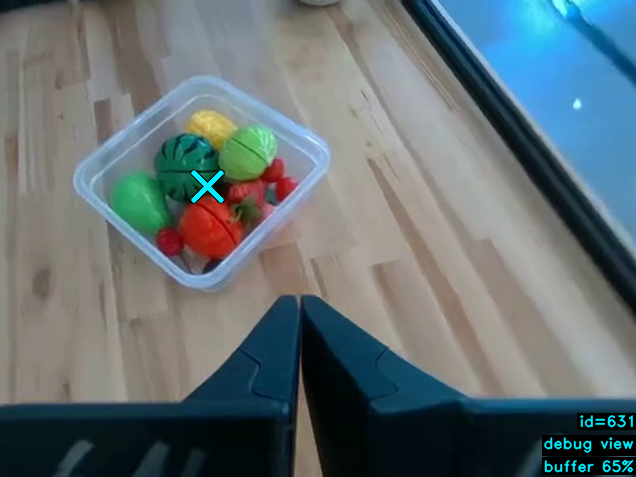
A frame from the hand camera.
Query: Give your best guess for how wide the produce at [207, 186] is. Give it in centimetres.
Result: 5.7
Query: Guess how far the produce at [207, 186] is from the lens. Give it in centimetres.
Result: 37.0
